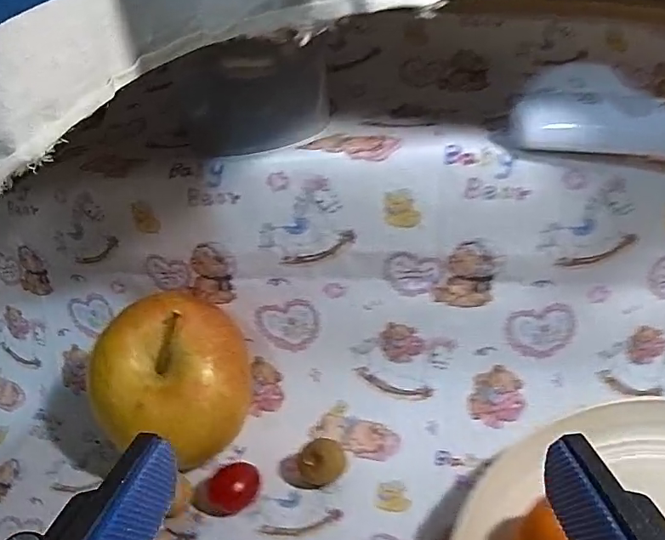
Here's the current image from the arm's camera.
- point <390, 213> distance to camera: 23.1 centimetres
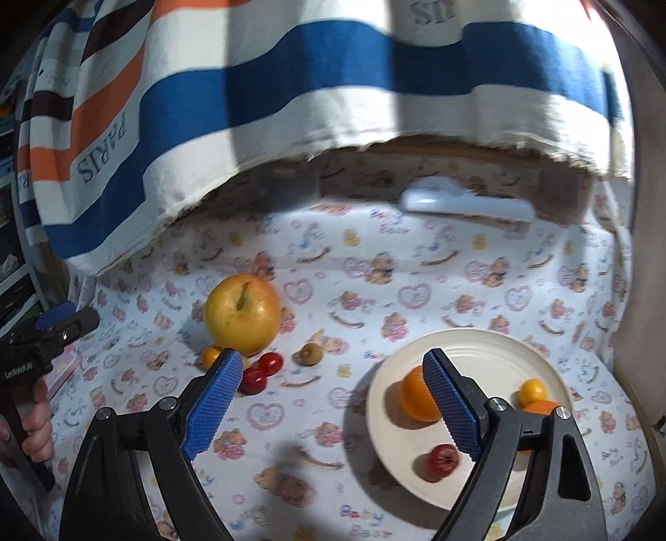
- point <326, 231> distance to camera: 25.1 centimetres
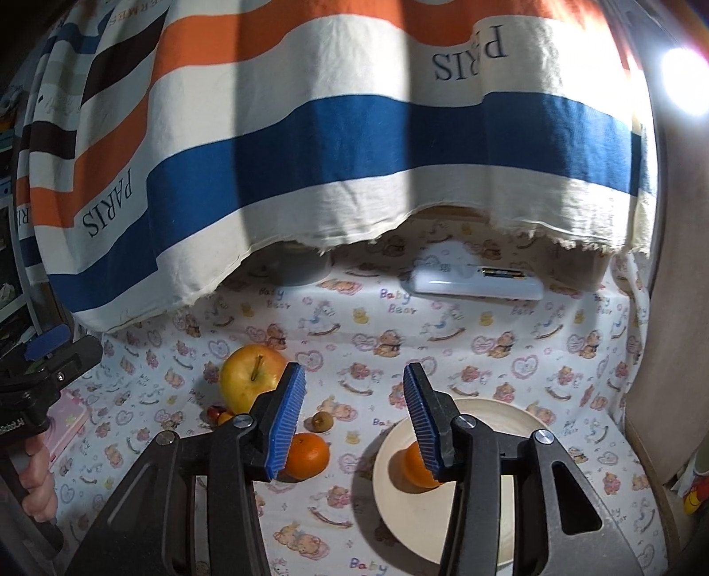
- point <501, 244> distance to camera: 33.3 centimetres
